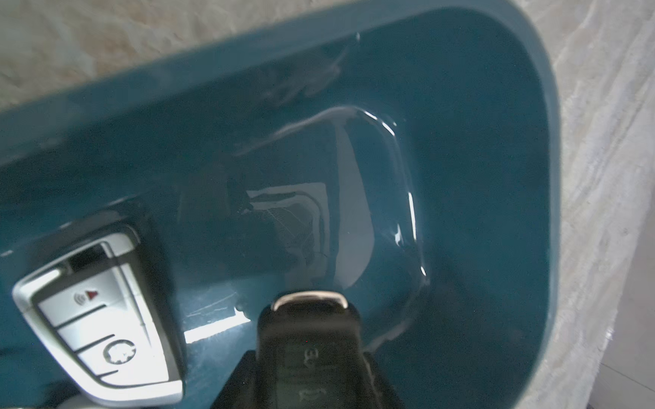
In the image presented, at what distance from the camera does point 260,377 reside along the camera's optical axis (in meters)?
0.072

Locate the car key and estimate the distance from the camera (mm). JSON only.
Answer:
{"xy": [309, 351], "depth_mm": 70}

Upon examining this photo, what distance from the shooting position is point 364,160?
121 millimetres

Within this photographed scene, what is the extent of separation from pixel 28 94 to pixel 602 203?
0.375 m

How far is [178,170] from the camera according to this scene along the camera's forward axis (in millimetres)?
93

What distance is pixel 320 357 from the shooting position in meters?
0.071

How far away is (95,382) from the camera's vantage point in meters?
0.089

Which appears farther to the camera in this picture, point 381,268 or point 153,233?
point 381,268

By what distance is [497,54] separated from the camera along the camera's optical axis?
0.271ft

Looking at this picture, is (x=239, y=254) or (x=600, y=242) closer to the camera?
(x=239, y=254)

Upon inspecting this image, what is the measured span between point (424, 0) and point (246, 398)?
106 mm

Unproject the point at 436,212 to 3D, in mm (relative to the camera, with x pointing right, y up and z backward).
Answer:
(58, -4, -139)

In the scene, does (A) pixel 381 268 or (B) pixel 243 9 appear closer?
(B) pixel 243 9

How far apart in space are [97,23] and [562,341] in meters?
0.409

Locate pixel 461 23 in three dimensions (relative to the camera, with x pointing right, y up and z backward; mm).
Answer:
(36, 46, -74)

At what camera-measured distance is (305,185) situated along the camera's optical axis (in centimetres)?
11.3

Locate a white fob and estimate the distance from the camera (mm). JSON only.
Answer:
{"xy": [104, 321], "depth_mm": 87}

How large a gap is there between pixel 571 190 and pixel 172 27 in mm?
281

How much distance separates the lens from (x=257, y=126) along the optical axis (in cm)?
10.0
